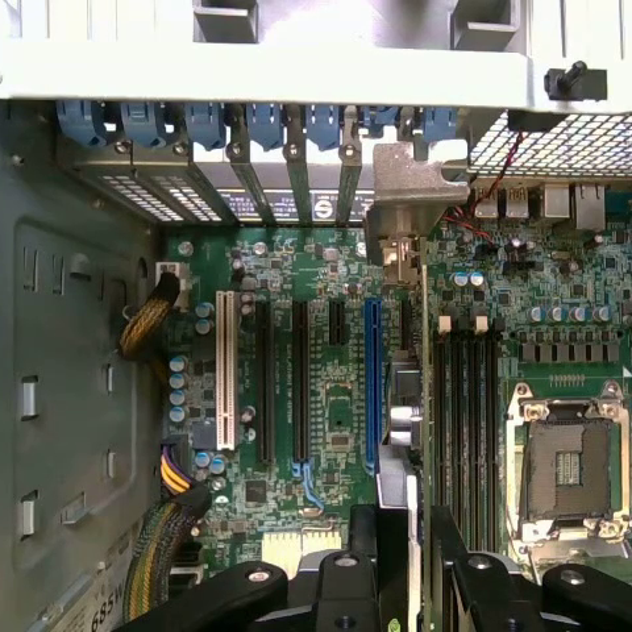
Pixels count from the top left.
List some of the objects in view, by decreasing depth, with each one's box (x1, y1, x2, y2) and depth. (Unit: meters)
black yellow cable bundle: [161, 446, 195, 495]; 0.252 m
black yellow cable bundle: [118, 273, 180, 361]; 0.225 m
black yellow cable bundle: [124, 485, 211, 623]; 0.216 m

